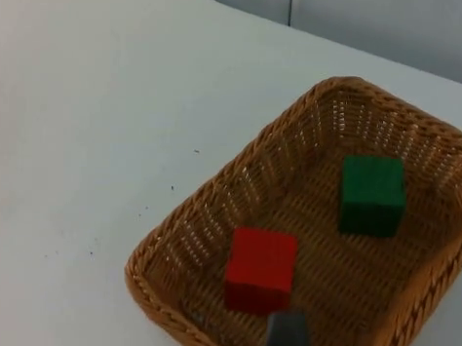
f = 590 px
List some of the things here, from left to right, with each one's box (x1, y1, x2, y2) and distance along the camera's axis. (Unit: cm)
1. red cube: [224, 227, 297, 316], 43.9 cm
2. green cube: [339, 156, 405, 238], 47.5 cm

